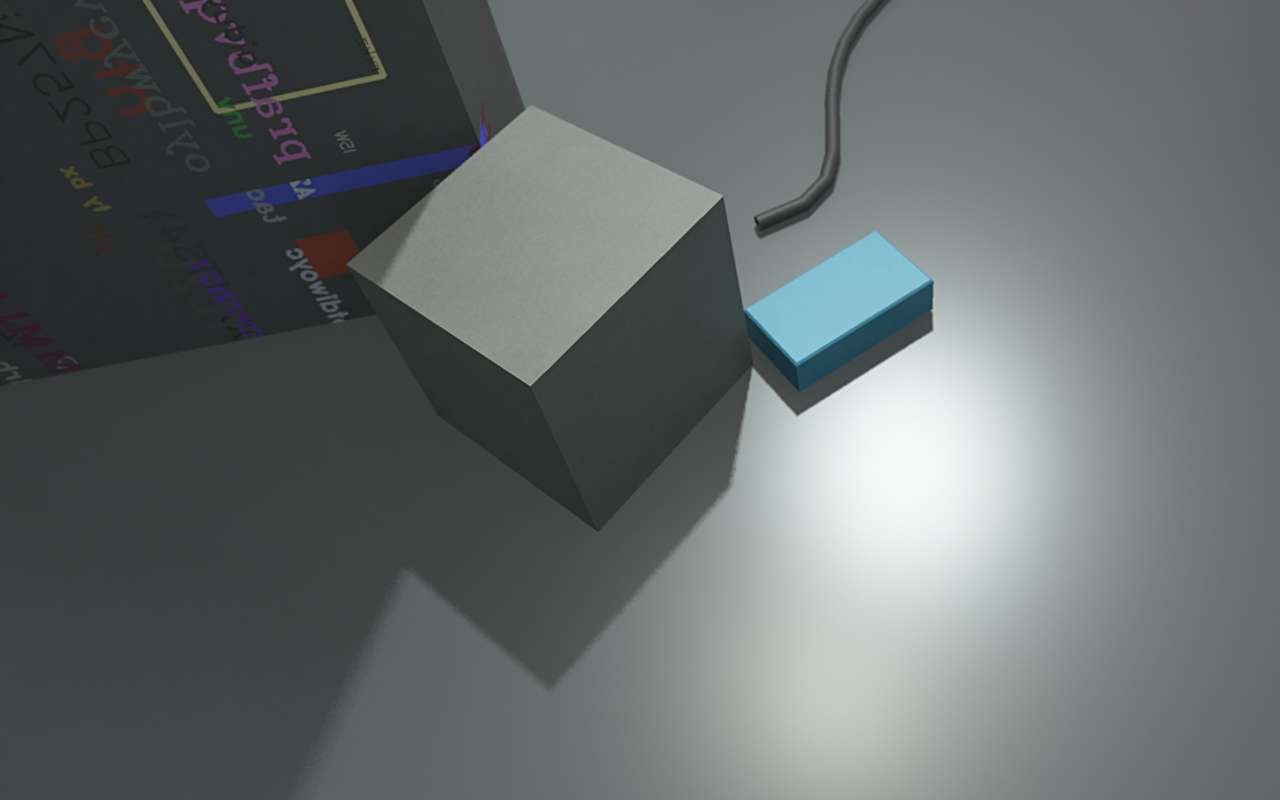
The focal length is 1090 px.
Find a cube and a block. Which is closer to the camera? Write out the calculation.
Cube: pixel (564, 308), depth ≈ 18.7 cm
Block: pixel (839, 310), depth ≈ 22.6 cm
Compare the depths: 18.7 < 22.6
Closer: cube
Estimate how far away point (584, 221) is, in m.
0.198
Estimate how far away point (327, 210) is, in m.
0.236
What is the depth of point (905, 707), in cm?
18.7
